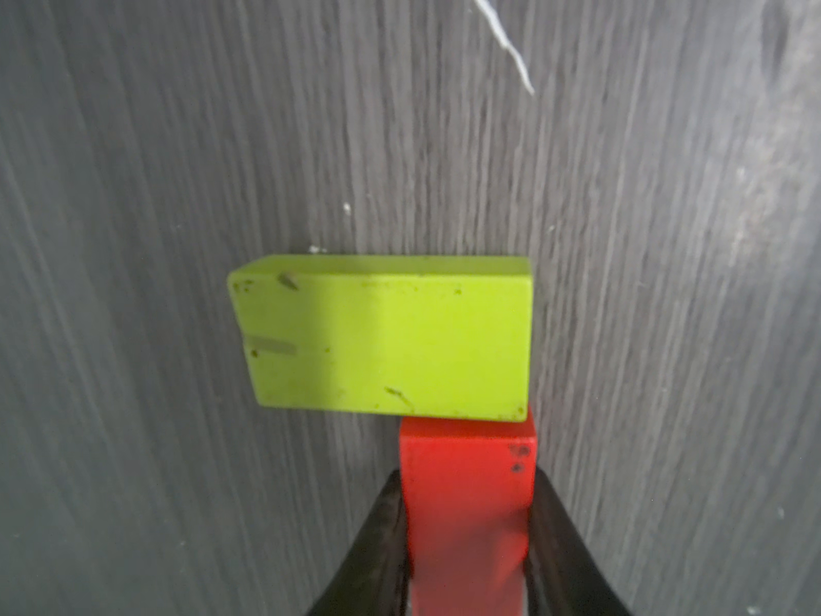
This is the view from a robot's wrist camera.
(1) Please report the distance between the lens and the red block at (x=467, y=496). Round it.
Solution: 8 cm
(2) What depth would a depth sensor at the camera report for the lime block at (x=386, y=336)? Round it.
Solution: 7 cm
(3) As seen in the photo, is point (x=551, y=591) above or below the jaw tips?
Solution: below
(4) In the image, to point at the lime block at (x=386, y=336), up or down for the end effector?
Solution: up
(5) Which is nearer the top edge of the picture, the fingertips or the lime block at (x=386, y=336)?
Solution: the lime block at (x=386, y=336)
